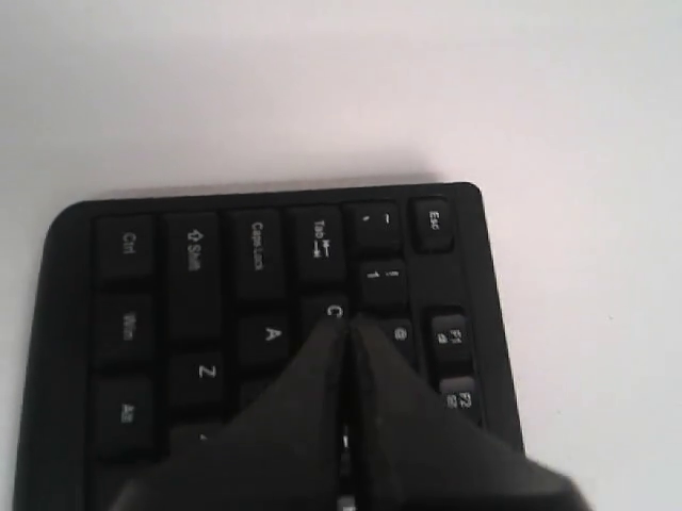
Operator: Estimate depth: the point at [149, 18].
A: 193 millimeters
B: 344 millimeters
Robot: A
Operator: I need the depth offset of the point at [542, 306] relative to the point at [256, 391], please.
A: 61 millimeters
B: 43 millimeters
Robot: B
Operator: Not the pixel distance, the real one: how far is the point at [393, 309] from the point at [519, 434]?
A: 21 millimeters
B: 33 millimeters
C: 53 millimeters
Robot: C
Operator: Estimate how far the point at [624, 494] lies from the point at [542, 306] in the physical scene.
A: 138 millimeters
B: 98 millimeters
C: 196 millimeters
D: 69 millimeters
Robot: D
